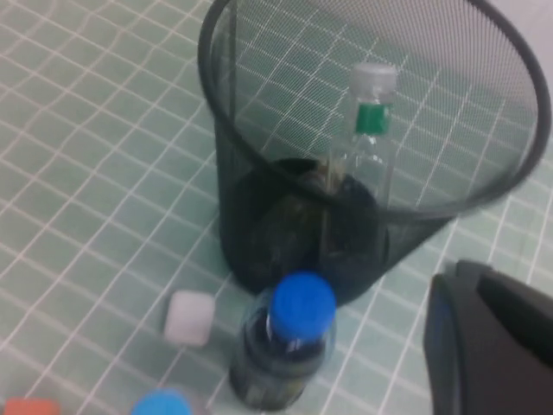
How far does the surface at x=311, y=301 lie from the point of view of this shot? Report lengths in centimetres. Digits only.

33.3

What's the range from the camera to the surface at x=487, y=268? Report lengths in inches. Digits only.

22.9

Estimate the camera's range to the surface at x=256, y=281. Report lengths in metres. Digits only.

0.518

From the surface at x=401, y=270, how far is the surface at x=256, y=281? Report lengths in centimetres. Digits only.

18.0

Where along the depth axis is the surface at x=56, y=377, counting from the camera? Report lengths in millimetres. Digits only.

510

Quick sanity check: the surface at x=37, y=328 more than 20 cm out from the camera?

Yes.

